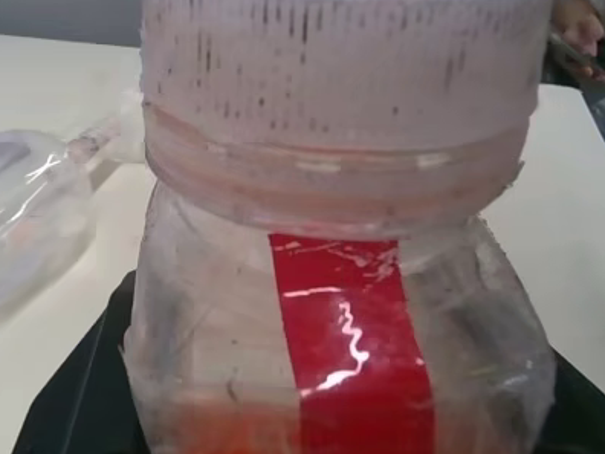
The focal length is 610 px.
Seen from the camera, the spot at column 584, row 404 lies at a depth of 6.8 centimetres.
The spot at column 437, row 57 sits 5.4 centimetres from the camera.
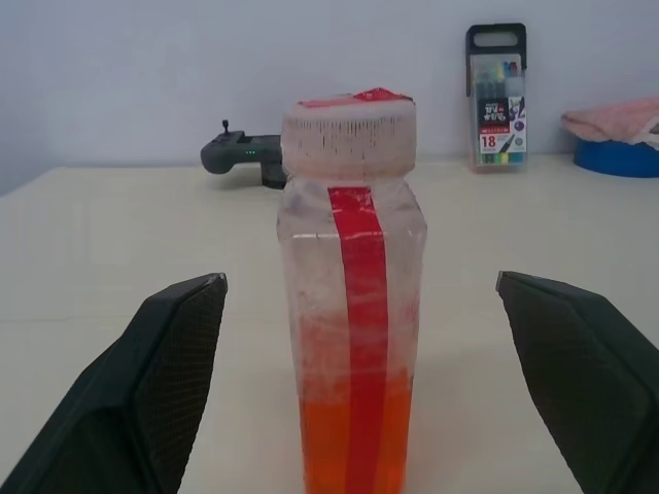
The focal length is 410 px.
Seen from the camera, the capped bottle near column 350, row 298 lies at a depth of 11.1 centimetres.
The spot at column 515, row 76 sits 54.7 centimetres from the camera.
